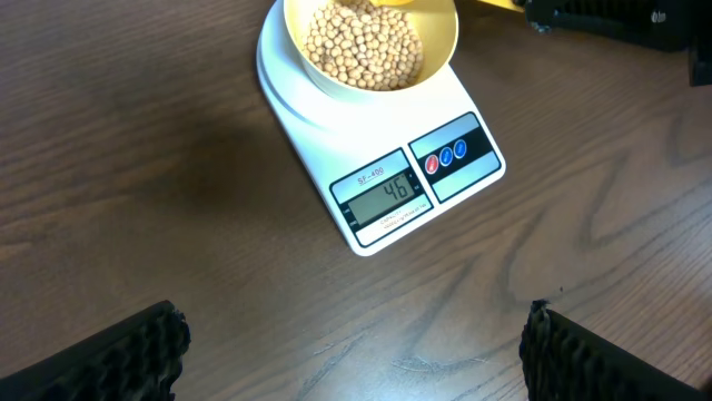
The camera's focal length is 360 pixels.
Determine how far the end effector tips are from the scale near (402, 157). Use centimeters. 20.6 cm
If the gripper moves 50 cm in the direction it points, is it still short of the bowl near (441, 31), or not? no
What lateral offset separates the bowl near (441, 31) from the gripper's fingertips (centimeters)? 6.0 cm right
up or down in the picture so the gripper points at the bowl near (441, 31) up
